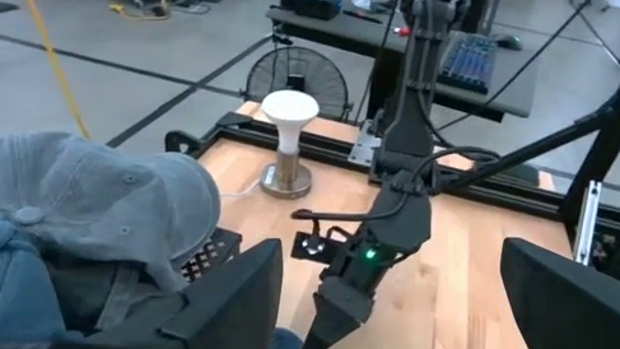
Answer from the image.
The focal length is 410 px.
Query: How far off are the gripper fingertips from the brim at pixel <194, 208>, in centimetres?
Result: 36.8 cm away.
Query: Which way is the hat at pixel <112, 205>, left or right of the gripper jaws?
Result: I'd say left.
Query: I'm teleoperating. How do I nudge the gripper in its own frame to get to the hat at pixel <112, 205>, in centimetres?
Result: The fingertips will meet the hat at pixel <112, 205> after a gripper-frame move of 19.8 cm to the left, 7.2 cm down and 19.6 cm forward.
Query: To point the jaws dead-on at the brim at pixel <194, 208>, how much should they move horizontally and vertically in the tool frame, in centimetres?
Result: Shift 17.7 cm to the left and 12.0 cm down.
